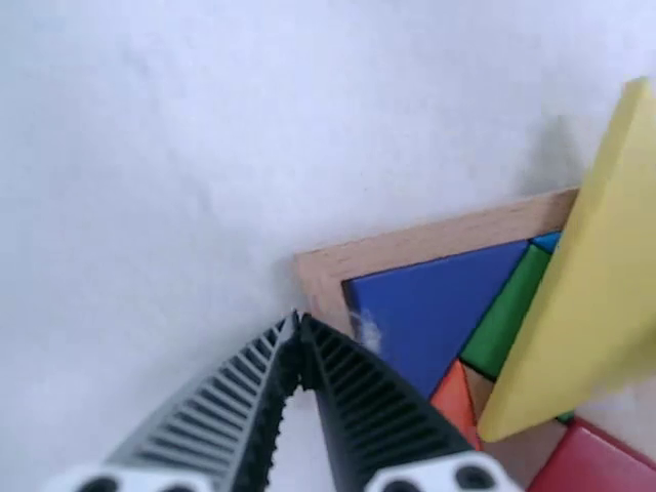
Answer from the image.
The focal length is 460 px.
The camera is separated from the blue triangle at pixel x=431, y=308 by 115 millimetres.
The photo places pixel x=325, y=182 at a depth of 118 millimetres.
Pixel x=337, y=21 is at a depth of 113 millimetres.
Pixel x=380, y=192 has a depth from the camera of 119 millimetres.
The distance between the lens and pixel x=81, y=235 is 119 millimetres.
